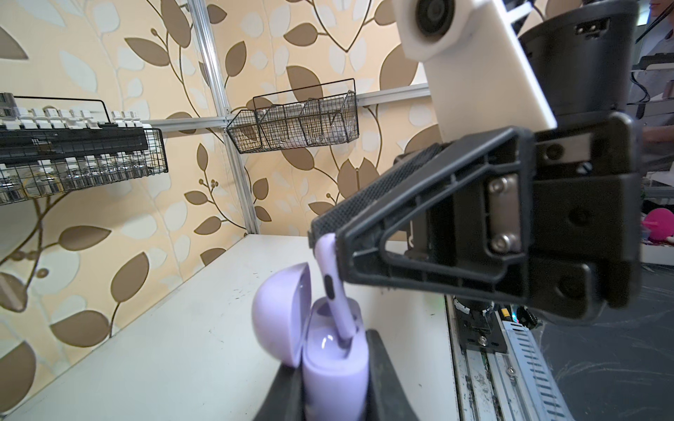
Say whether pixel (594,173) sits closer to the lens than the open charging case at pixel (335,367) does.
no
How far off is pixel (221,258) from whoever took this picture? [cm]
79.2 centimetres
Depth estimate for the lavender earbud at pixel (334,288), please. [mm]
74 millimetres
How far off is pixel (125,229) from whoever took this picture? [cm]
58.3 centimetres
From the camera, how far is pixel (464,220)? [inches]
3.9 inches
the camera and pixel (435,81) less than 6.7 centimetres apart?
no
